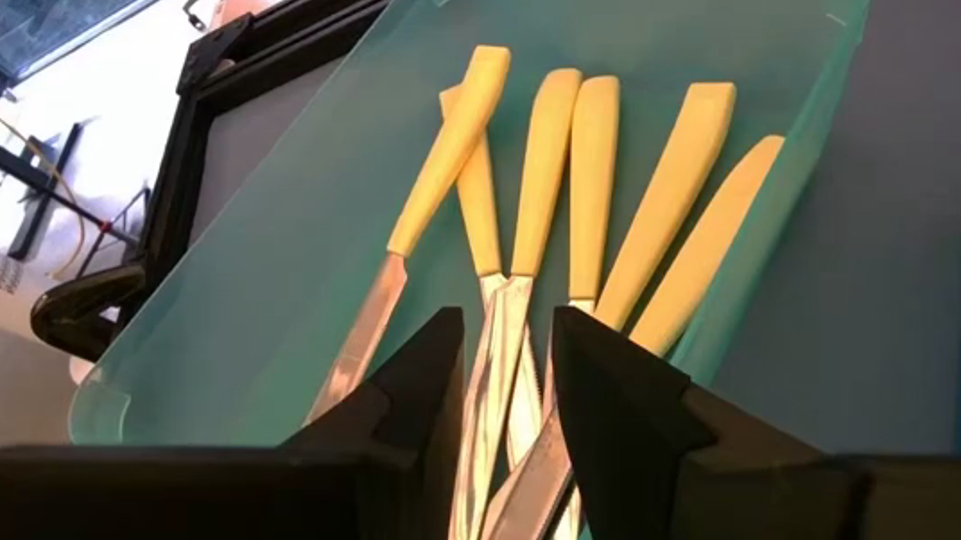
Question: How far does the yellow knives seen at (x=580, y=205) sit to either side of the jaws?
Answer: right 4.0 cm

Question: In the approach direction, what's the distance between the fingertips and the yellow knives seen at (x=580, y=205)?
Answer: 12.1 cm

